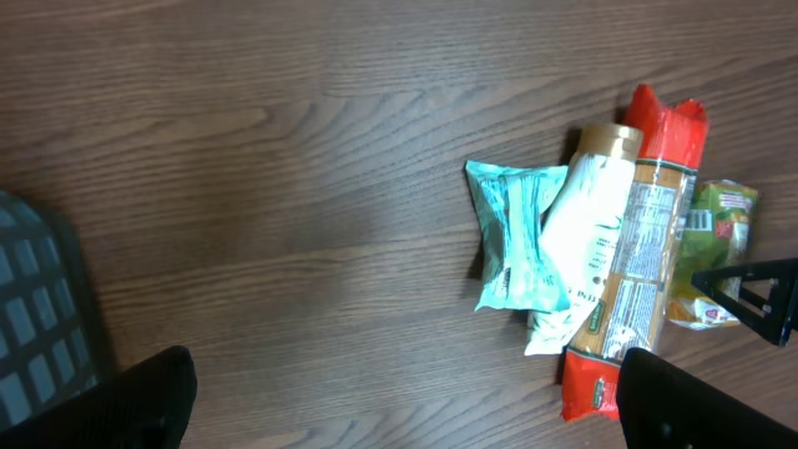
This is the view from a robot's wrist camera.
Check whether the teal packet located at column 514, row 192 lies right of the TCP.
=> Yes.
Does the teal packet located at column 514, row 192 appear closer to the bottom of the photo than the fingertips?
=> No.
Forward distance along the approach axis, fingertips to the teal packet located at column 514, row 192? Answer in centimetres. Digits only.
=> 23.8
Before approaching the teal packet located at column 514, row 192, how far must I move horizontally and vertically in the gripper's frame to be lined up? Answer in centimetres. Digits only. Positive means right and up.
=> [9.3, -4.9]
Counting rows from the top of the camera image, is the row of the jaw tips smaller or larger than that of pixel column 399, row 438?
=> Smaller.
